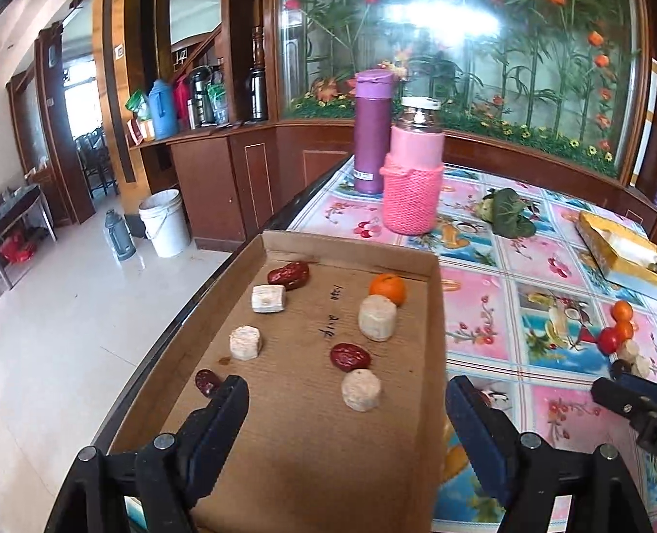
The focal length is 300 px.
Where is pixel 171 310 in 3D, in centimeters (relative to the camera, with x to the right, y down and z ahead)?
(-81.5, 20.6, 138.3)

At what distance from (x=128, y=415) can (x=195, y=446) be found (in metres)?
0.15

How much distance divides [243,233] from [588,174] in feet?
6.03

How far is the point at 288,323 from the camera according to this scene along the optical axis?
0.903 ft

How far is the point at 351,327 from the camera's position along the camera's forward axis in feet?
0.89

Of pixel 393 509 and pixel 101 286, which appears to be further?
pixel 101 286

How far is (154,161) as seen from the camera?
1712mm

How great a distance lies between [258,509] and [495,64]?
156.6cm

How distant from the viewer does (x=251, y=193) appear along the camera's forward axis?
1.54 m

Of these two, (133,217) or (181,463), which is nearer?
(181,463)

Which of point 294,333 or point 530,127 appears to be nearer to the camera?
point 294,333

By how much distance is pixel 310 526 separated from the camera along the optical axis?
0.14 meters

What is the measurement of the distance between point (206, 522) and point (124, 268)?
2.08m

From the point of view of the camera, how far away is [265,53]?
117.2cm

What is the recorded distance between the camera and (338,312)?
0.940ft

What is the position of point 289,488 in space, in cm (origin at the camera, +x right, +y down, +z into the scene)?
(-2.9, 14.5, 15.7)

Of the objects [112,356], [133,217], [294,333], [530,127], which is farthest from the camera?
[133,217]

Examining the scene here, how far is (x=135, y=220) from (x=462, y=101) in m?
2.30

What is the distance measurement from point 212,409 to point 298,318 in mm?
197

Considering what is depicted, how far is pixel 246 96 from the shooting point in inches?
54.74

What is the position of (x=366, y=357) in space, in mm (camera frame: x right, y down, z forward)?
(29, 71, 224)

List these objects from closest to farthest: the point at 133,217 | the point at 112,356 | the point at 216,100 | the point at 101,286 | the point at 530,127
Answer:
the point at 530,127
the point at 112,356
the point at 216,100
the point at 101,286
the point at 133,217

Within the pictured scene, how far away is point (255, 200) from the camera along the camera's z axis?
1571 millimetres
